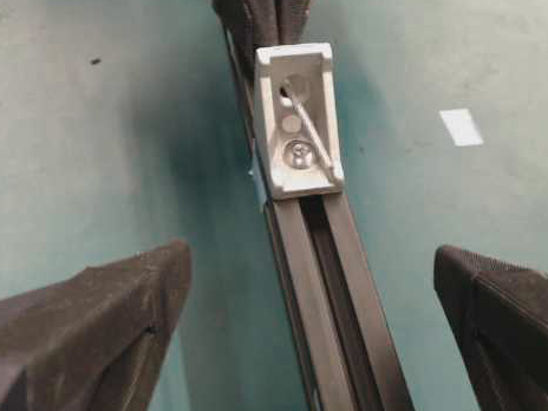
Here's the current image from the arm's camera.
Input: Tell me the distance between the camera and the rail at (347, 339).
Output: 170 mm
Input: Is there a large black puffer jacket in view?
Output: no
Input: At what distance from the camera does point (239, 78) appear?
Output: 231 mm
